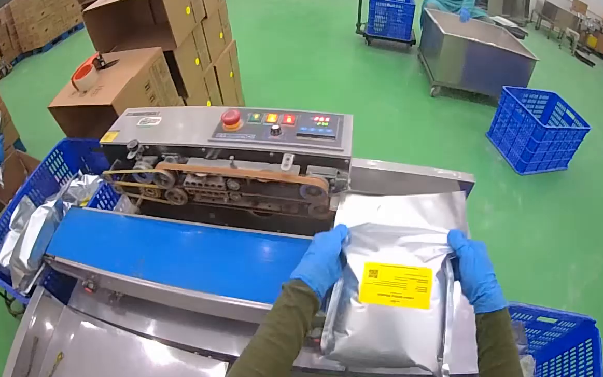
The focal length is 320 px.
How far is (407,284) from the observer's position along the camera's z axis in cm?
40.6

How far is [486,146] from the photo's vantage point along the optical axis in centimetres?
189.4

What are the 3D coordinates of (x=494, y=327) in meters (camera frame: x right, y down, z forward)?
(0.271, 0.191, 0.356)

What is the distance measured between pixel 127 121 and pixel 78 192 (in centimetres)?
51.0

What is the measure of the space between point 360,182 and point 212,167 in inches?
18.38

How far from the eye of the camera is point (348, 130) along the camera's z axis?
605 millimetres

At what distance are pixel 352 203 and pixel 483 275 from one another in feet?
0.847

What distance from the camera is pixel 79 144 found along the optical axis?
1.043 meters

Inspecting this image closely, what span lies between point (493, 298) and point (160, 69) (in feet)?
3.866

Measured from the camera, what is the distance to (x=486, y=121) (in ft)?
6.622

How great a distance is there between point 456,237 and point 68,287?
0.896 meters

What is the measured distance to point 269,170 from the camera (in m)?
0.566

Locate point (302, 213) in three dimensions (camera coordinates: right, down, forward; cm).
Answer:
(0.2, 4.9, 62.3)

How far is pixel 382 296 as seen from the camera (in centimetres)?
40.5

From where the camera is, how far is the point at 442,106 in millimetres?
2207

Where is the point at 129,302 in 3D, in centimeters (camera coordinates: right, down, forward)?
(-41.6, 26.3, 64.7)

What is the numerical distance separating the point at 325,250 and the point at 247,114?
1.085 ft

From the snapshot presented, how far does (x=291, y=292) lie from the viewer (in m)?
0.418
